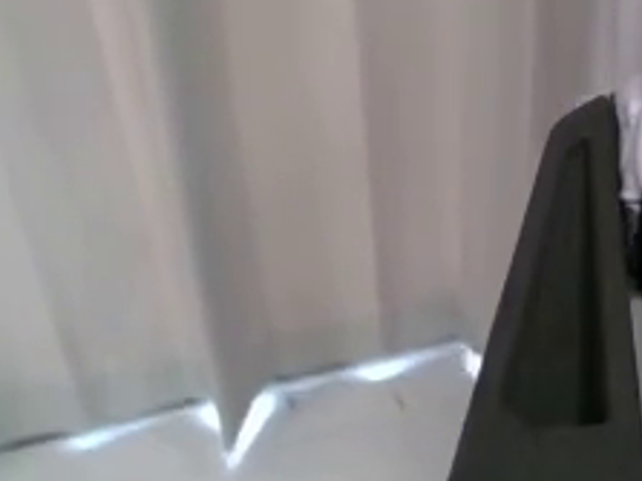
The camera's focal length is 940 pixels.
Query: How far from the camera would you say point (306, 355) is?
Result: 1402 millimeters.
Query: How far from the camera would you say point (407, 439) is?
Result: 1351 millimeters.
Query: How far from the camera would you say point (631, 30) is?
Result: 1128 millimeters.
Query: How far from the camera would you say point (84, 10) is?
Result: 1066 millimeters.
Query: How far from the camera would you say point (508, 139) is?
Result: 1239 millimeters.
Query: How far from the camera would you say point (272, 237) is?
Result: 1273 millimeters.
